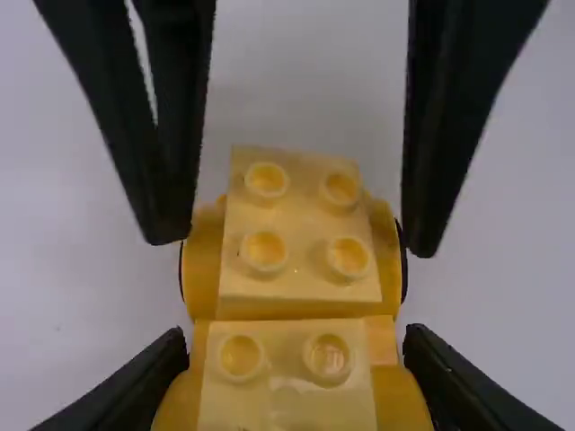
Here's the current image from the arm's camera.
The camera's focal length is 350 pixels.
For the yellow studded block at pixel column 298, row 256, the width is 3.2 centimeters.
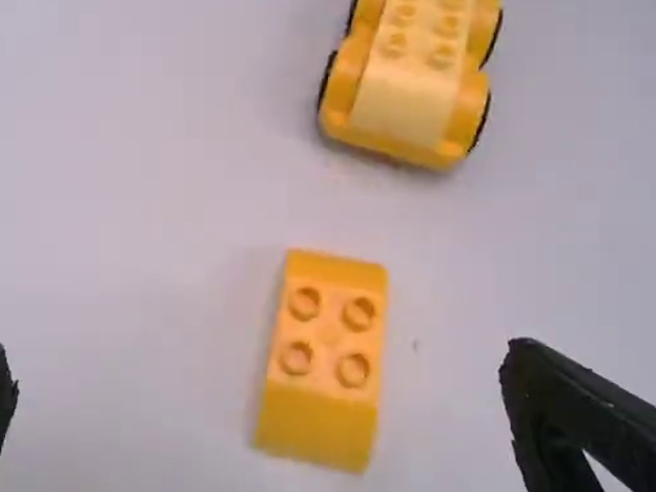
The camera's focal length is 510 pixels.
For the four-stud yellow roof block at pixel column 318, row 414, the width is 3.0 centimeters.
